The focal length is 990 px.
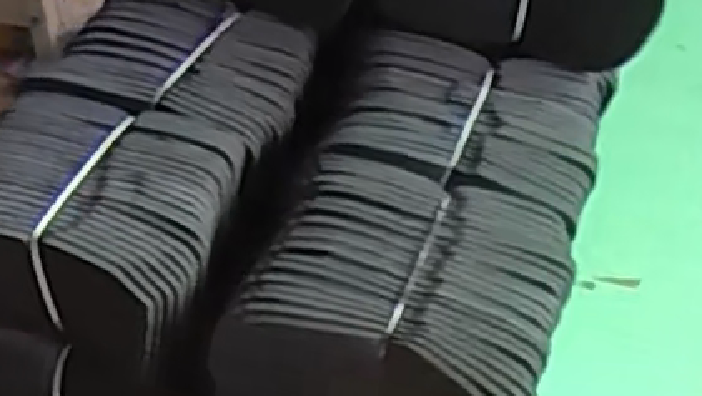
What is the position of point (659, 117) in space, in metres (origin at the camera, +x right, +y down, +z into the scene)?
(0.258, -0.067, 0.866)

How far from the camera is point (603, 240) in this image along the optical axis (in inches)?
28.94

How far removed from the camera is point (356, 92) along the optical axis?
0.59 meters

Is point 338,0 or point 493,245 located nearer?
point 493,245

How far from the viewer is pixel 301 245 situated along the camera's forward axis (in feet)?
1.59

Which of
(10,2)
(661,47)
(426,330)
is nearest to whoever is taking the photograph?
(426,330)

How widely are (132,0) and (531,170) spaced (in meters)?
0.27

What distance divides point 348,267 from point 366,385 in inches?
2.52

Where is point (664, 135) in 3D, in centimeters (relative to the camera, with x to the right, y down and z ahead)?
(25.8, -5.0, 85.1)

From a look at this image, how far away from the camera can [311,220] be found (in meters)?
0.49

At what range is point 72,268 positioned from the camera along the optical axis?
470 mm

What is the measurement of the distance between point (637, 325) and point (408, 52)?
0.849 feet

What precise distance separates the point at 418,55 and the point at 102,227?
0.22 m

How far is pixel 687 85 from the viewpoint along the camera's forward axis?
890mm

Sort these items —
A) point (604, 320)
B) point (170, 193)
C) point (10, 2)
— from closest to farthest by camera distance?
point (170, 193)
point (604, 320)
point (10, 2)

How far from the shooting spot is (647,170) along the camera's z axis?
0.81m

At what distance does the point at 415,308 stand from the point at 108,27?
0.909ft

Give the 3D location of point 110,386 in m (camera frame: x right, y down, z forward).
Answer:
(-0.132, 0.104, 0.533)

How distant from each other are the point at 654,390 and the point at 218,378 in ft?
1.03

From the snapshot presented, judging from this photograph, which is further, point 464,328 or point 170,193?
point 170,193

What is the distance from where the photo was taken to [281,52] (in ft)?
1.97

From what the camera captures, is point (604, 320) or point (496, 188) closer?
point (496, 188)

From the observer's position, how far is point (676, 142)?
84.8 cm
